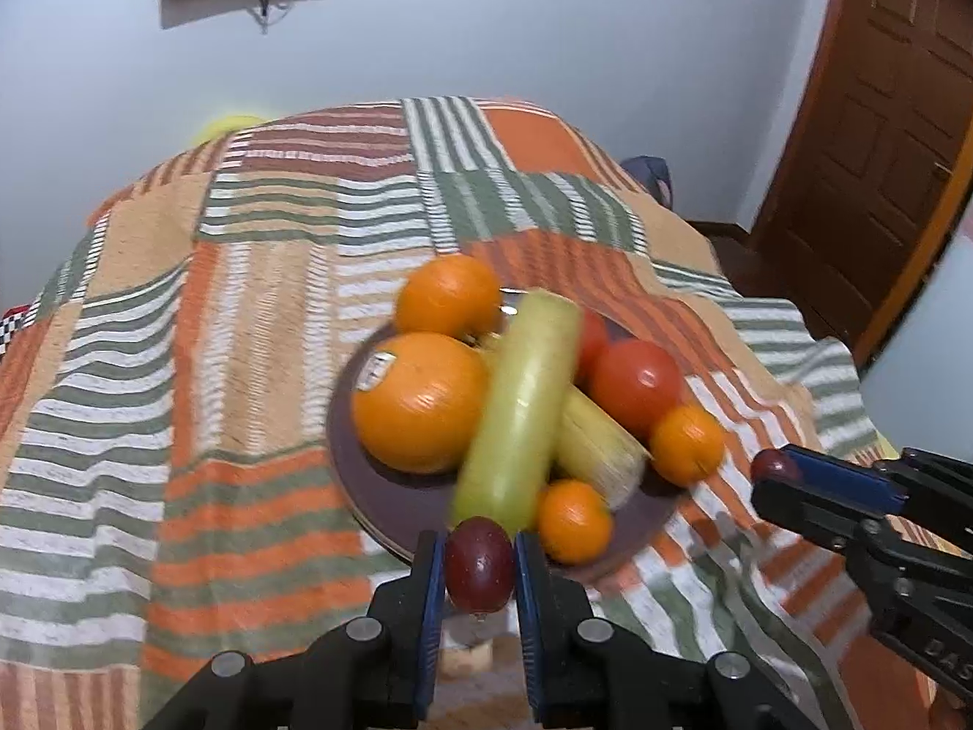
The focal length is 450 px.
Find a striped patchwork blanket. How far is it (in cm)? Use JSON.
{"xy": [133, 511], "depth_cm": 18.4}
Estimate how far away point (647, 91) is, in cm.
114.0
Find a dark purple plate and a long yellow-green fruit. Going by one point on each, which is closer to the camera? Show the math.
Dark purple plate: pixel (393, 504), depth: about 20.1 cm
Long yellow-green fruit: pixel (511, 451), depth: about 16.9 cm
Comparison: 16.9 < 20.1
Closer: long yellow-green fruit
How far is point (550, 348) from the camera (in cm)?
18.0
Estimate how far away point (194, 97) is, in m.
0.70
